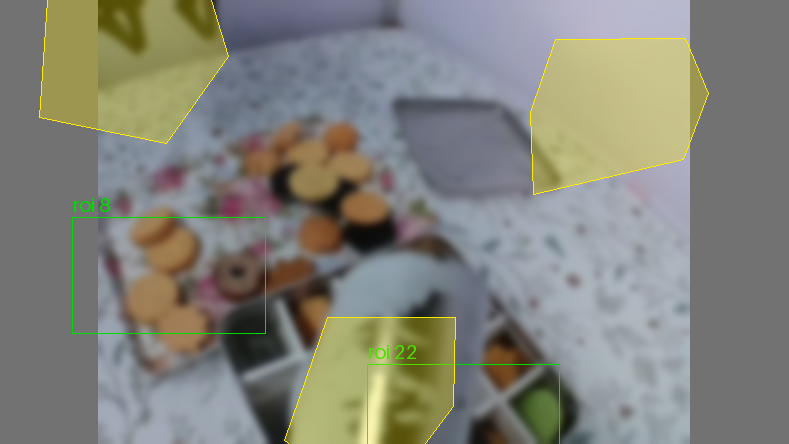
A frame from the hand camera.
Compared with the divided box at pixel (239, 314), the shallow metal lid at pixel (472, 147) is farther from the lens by 24.6 centimetres.
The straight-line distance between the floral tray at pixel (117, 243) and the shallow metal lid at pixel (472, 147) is 42.0 centimetres.
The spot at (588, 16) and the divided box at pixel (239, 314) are 58.2 centimetres apart.
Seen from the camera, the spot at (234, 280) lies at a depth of 27.5 centimetres.
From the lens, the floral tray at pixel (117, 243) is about 29.0 centimetres away.
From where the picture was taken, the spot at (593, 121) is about 52.4 centimetres away.
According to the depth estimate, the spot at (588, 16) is 45.6 centimetres from the camera.
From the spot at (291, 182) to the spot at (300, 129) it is 11.7 centimetres.
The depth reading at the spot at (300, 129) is 43.5 centimetres.
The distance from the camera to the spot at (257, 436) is 21.7 centimetres.
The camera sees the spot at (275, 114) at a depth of 46.1 centimetres.
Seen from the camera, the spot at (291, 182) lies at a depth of 34.6 centimetres.
